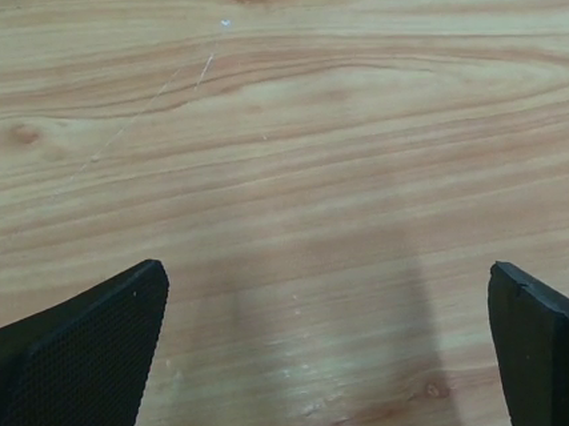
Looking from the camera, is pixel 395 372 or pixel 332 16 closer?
pixel 395 372

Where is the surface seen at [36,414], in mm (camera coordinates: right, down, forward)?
(-38, 32, 94)

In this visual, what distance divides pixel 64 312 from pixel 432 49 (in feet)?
0.576

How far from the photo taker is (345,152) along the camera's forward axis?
0.684 ft

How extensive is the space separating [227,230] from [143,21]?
0.090m

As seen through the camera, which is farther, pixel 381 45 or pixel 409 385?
pixel 381 45

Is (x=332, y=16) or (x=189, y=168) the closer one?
(x=189, y=168)

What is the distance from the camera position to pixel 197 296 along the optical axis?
0.610 feet

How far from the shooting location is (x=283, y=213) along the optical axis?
0.198 meters

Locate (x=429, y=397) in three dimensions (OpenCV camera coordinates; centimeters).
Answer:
(4.6, 5.9, 17.9)

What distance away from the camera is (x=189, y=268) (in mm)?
189

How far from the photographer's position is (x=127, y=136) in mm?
204

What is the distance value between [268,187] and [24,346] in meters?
0.115

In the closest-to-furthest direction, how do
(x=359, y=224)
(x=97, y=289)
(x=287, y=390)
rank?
(x=97, y=289) < (x=287, y=390) < (x=359, y=224)

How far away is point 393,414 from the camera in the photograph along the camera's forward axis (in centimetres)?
17.6

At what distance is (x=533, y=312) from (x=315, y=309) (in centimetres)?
8.8

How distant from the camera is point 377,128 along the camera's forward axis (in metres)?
0.213

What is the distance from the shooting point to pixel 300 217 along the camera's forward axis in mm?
198

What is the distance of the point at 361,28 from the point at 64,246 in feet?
0.452

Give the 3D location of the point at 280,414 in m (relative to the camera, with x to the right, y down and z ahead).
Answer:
(-0.001, 0.061, 0.174)

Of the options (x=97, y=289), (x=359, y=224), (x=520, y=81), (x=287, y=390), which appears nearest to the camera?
(x=97, y=289)

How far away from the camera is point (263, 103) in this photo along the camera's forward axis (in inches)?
8.40

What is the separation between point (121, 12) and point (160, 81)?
0.111ft
